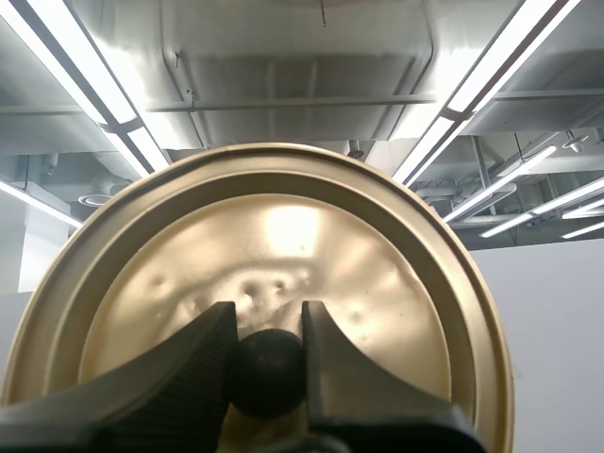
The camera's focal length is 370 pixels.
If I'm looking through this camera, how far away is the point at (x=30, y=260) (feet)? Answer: roughly 8.0 feet
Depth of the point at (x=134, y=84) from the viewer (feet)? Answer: roughly 5.0 feet
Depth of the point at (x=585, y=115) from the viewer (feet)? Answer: roughly 7.1 feet
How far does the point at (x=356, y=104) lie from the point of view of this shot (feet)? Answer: roughly 5.7 feet
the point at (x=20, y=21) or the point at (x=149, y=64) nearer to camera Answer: the point at (x=20, y=21)
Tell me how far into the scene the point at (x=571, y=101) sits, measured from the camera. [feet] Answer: roughly 6.7 feet
